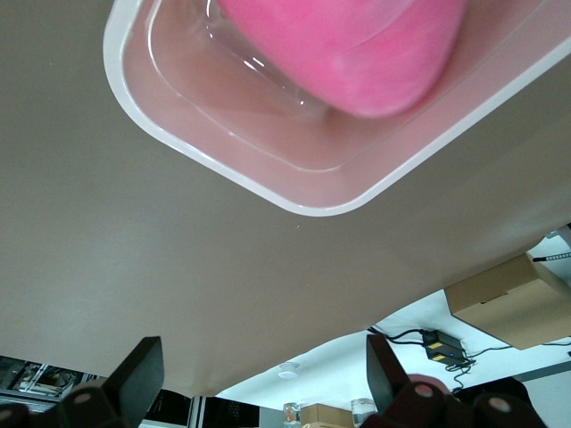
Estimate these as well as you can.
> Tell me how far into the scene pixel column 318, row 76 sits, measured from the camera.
30 centimeters
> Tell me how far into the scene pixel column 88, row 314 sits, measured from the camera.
77 centimeters
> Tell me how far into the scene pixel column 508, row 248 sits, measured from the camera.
60 centimeters
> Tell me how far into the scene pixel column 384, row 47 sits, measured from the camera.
28 centimeters
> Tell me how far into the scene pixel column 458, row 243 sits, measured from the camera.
59 centimeters
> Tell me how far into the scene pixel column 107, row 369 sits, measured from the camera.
102 centimeters
